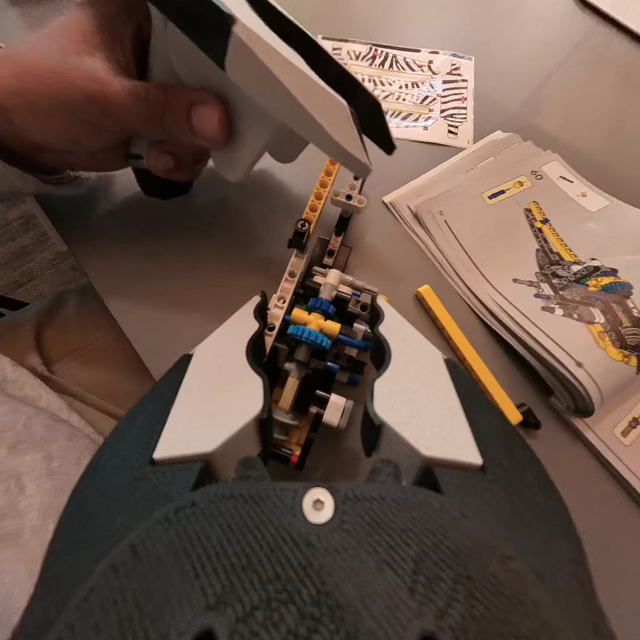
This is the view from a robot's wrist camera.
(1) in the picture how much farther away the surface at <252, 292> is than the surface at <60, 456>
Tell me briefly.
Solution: The surface at <252, 292> is 5.7 centimeters farther back.
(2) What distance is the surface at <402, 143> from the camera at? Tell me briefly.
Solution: 22.3 centimeters, roughly.
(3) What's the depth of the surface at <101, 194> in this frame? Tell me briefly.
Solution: Around 20.3 centimeters.
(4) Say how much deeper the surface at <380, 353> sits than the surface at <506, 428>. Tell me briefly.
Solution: Depth difference is 3.6 centimeters.
